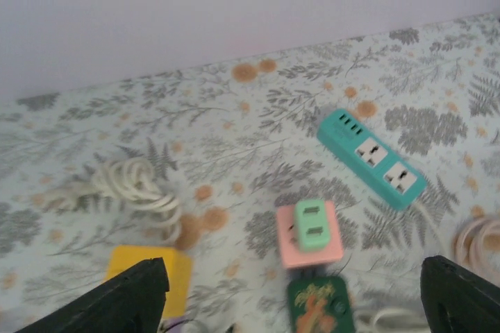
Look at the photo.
To bring the yellow cube located at (128, 254) into the middle of the view after focusing on the teal power strip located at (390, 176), should I tell the operator to pan left or right?
Answer:
Left
Were this image turned on its side clockwise, would the teal power strip be shown above or below the yellow cube located at (128, 254)?
Answer:
Below
If you slide a card upward over the picture from the bottom, which of the teal power strip or the yellow cube located at (128, 254) disappears sooner?
Answer:
The yellow cube
